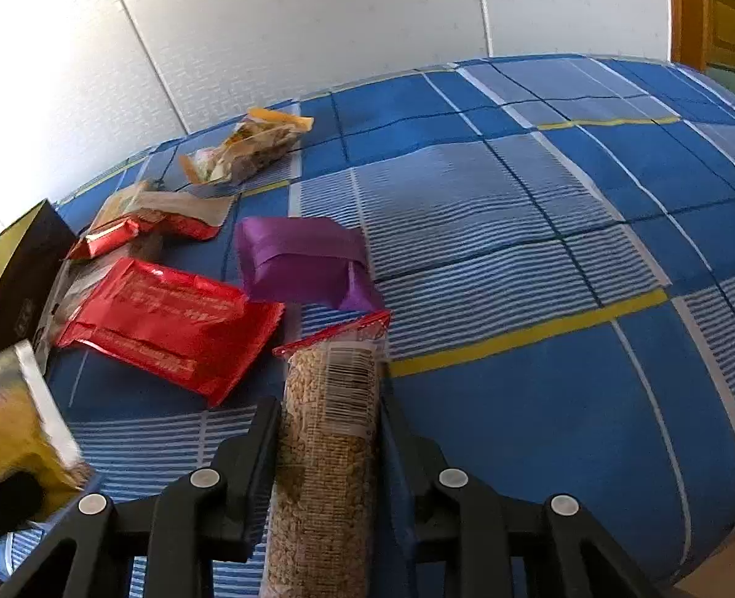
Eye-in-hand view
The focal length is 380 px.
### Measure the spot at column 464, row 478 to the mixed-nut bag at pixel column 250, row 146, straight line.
26.0 centimetres

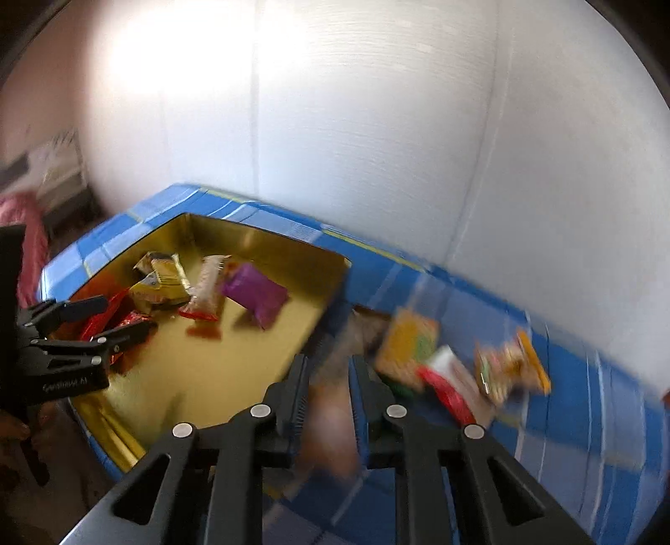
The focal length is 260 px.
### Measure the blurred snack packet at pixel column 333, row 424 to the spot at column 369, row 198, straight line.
32.7 centimetres

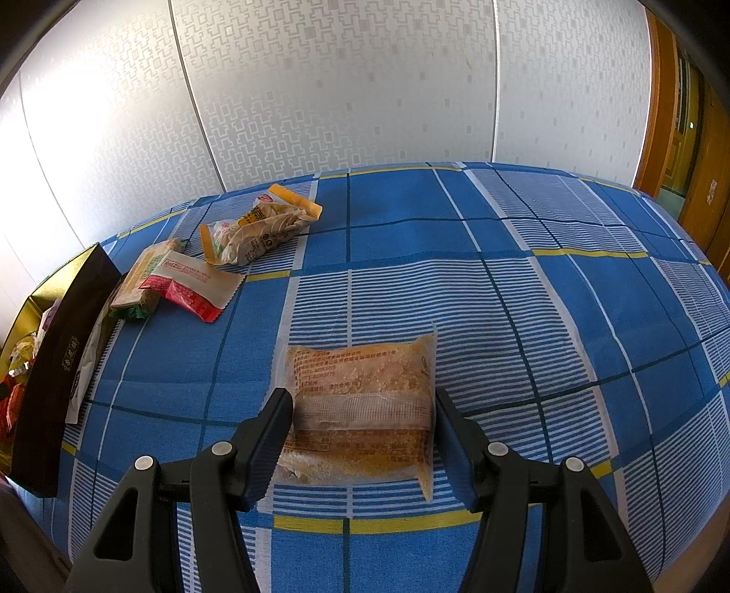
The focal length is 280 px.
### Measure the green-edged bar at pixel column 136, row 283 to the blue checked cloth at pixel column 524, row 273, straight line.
31.5 centimetres

